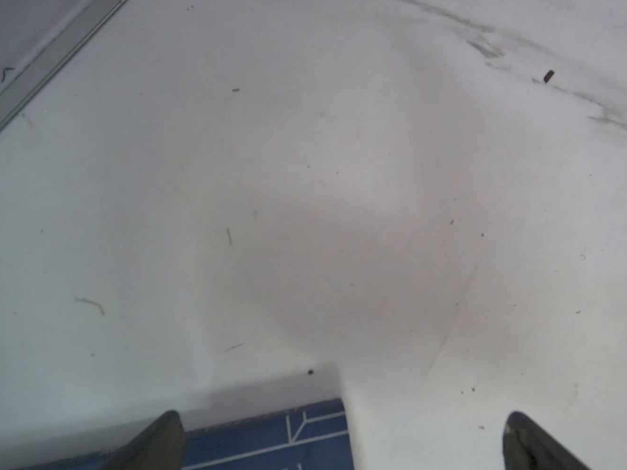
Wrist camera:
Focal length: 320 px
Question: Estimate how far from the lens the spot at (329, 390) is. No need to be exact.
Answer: The depth is 115 millimeters.

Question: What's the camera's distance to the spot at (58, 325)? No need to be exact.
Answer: The depth is 115 millimeters.

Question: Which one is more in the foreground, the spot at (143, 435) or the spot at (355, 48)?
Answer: Pretty sure it's the spot at (143, 435).

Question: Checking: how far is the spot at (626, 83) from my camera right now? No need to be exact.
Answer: 133 millimeters from the camera.

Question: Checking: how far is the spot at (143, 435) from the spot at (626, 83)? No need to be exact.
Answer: I'd say 221 millimeters.

